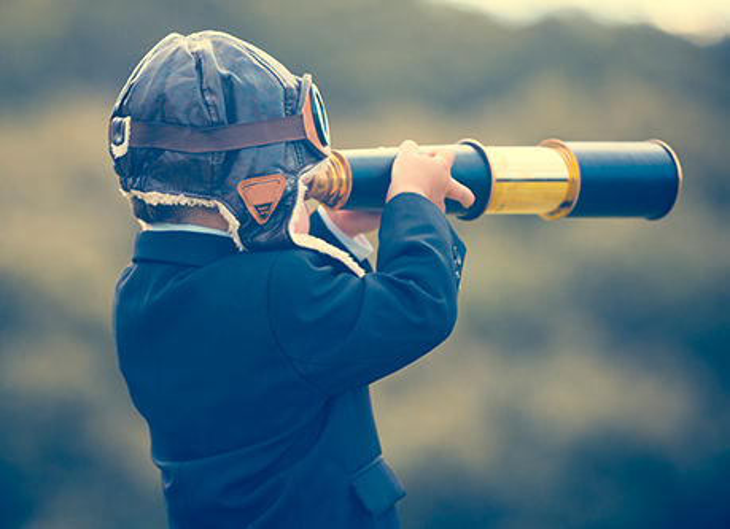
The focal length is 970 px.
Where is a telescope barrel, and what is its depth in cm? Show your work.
Position in the image: (524, 178)
Edges: (314, 181), (679, 178)
Apparent size = √((679 - 314)² + (181 - 178)²) = 365 px
Physical size ≈ 38.0 cm
Depth = focal length × physical size / apparent size = 970 × 38.0 / 365 = 101.0 cm
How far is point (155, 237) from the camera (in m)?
0.825
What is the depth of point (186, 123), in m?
0.783
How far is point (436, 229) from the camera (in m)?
0.825
